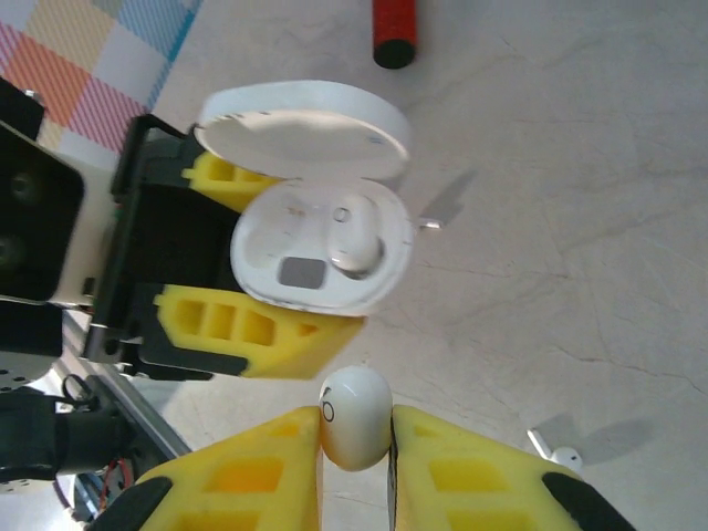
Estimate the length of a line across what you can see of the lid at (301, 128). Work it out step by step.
True size ≈ 5.5 cm
Opposite edges: (196, 127), (409, 131)
Size in the image = √((409 - 196)² + (131 - 127)²) = 213 px
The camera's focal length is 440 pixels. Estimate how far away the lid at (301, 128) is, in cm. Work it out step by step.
Depth = focal length · true size / size in the image = 440 · 5.5 / 213 = 11.4 cm
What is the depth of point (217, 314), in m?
0.136
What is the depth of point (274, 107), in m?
0.099
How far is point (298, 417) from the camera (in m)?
0.084
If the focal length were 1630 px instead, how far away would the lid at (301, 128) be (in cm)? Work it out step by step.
Depth = focal length · true size / size in the image = 1630 · 5.5 / 213 = 42.1 cm
